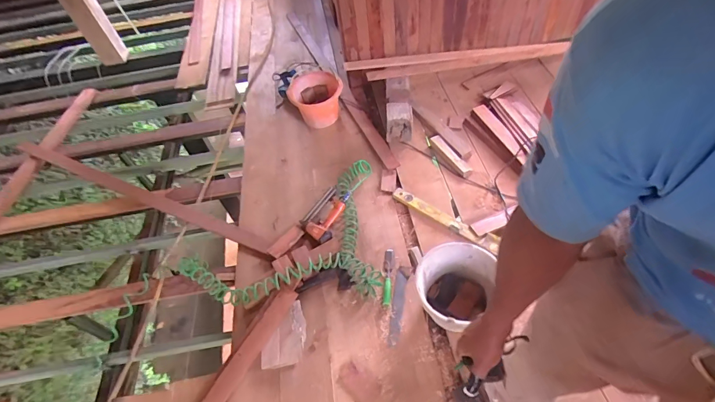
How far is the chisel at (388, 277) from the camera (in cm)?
141.8
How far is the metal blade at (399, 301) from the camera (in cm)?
134.6
